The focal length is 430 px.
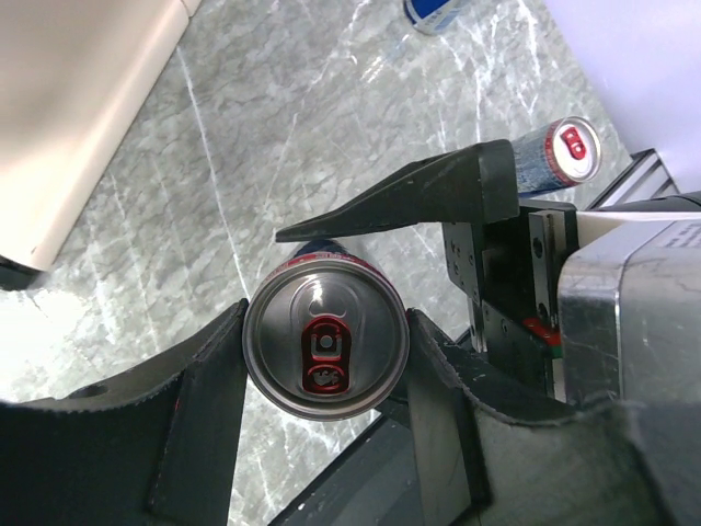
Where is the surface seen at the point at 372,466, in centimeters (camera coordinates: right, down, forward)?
(2.2, 18.2, 38.8)

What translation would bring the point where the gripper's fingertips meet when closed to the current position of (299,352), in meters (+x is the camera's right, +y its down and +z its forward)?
(-0.009, 0.009, -0.017)

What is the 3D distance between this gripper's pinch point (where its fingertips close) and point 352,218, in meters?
0.040

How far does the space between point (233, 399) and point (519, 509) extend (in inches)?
3.26

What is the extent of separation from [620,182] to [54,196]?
1.931 feet

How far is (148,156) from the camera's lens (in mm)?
339

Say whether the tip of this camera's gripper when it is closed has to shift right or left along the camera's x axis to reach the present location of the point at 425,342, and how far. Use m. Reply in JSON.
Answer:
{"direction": "right", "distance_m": 0.025}

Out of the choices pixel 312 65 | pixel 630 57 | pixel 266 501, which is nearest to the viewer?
pixel 266 501

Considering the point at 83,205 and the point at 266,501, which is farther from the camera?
the point at 266,501

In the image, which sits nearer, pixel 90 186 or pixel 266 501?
pixel 90 186

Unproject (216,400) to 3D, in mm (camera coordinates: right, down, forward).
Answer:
(-32, 32, 103)

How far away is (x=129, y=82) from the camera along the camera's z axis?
314 mm

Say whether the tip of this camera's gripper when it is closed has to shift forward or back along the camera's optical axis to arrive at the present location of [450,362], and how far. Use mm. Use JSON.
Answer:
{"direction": "back", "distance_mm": 54}

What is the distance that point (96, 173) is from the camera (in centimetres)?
31.4

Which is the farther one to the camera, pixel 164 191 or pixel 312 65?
pixel 312 65

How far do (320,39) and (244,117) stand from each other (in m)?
0.108

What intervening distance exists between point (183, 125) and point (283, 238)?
0.704ft

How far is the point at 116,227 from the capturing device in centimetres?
32.9

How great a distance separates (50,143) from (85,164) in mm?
25

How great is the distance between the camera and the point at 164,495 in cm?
7.6

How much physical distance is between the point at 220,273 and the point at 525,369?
0.273 meters

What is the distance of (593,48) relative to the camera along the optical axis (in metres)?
0.515

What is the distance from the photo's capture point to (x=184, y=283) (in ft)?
1.128

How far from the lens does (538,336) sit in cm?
12.5

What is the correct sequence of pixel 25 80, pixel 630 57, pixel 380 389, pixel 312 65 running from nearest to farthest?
pixel 380 389
pixel 25 80
pixel 312 65
pixel 630 57

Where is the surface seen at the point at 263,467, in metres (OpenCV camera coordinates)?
(-0.072, 0.169, 0.357)

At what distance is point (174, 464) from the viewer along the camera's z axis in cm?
7.9
